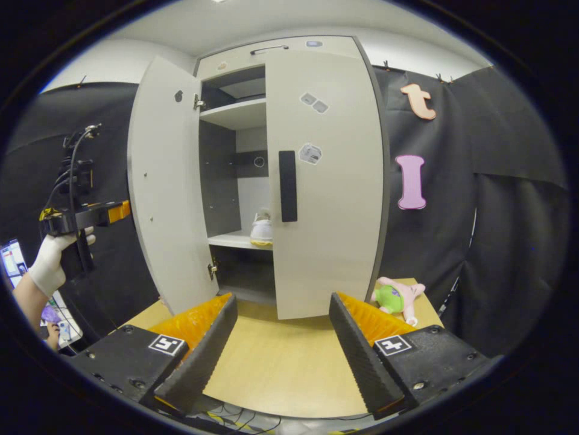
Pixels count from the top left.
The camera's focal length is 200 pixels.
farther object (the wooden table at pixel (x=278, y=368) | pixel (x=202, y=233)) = Pixel (x=202, y=233)
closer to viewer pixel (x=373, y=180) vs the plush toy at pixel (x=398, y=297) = Pixel (x=373, y=180)
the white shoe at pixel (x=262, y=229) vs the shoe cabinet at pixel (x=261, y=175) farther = The shoe cabinet
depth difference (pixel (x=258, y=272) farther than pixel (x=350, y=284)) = 251 mm
